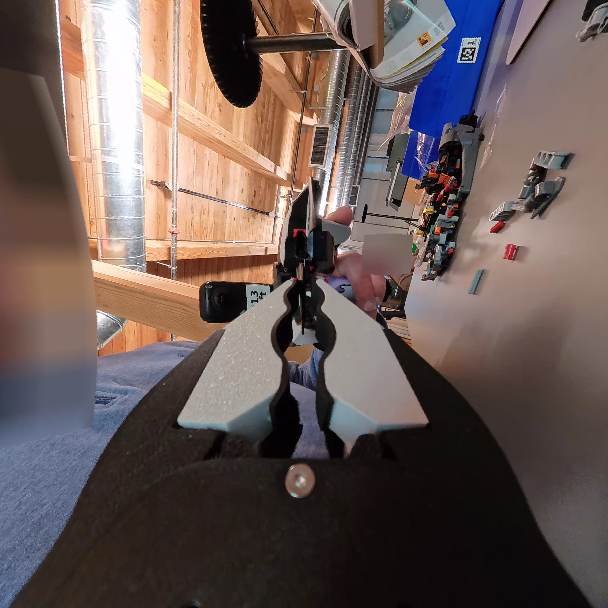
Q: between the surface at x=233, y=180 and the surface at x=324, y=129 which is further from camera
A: The surface at x=324, y=129 is farther.
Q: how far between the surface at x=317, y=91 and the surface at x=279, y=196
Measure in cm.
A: approx 209 cm
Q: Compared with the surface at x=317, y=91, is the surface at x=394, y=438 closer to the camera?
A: Yes
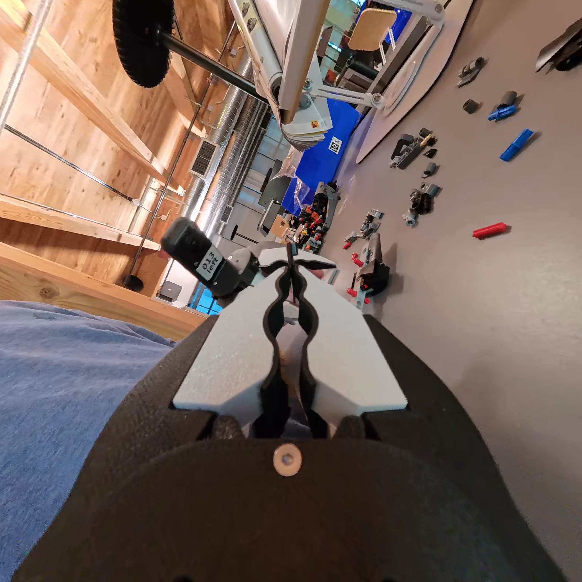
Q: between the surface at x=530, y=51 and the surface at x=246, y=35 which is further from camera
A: The surface at x=246, y=35 is farther.
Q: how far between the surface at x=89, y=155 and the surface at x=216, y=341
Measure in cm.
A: approx 412 cm
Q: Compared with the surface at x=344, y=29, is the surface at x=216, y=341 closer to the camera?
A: Yes
